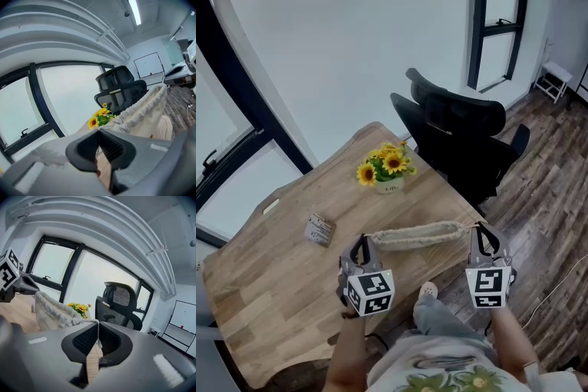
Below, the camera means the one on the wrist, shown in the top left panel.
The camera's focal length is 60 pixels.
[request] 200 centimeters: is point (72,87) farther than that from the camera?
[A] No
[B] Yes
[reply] [A]
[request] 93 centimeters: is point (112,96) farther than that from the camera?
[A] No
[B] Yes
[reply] [A]
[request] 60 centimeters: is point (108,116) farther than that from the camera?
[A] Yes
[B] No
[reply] [B]
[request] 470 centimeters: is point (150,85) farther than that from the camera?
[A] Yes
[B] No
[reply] [B]
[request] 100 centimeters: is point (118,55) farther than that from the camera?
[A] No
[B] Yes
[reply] [B]
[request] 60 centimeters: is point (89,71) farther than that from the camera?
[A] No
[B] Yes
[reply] [B]
